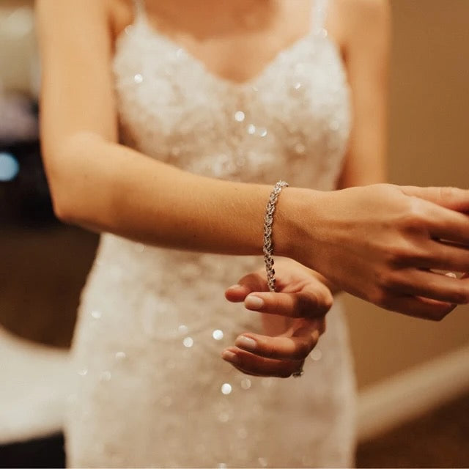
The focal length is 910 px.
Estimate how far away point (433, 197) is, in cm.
53.7
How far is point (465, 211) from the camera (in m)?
0.53
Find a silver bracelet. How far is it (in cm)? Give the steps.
Pixel: (268, 234)
Edges: (270, 291), (278, 181)
Size in pixels = sqrt((278 - 270)^2 + (291 - 181)^2) = 110 px
Real size: about 7.3 cm
Distance from the camera = focal length * real size / size in pixels = 910 * 7.3 / 110 = 60.4 cm
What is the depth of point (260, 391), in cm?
87.5
